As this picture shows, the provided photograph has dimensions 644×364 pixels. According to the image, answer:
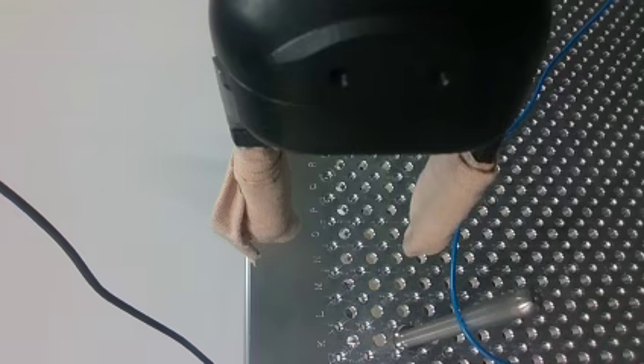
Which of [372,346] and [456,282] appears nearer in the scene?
[372,346]

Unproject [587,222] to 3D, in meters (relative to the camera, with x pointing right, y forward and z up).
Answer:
(0.226, 0.403, -0.023)

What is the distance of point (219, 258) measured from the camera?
0.35 metres

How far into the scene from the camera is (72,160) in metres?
0.36

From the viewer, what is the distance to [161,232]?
0.35 m

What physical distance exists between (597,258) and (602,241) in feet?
0.06

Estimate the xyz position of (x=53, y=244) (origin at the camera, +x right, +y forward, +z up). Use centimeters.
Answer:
(-19.8, 33.5, -3.5)

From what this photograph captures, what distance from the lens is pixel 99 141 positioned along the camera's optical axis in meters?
0.37

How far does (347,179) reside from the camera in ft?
1.23

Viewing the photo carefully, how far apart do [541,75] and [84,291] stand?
448 millimetres

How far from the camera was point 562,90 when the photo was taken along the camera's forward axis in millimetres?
458

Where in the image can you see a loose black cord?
(91, 281)

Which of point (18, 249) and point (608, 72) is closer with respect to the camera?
point (18, 249)

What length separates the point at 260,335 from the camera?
0.32 metres

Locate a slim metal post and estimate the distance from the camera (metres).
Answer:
(470,319), 0.229 metres

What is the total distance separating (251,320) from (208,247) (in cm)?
6.6

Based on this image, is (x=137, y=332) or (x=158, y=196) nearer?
(x=137, y=332)

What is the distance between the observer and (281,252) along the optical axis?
0.34 m

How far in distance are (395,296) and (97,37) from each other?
0.34m
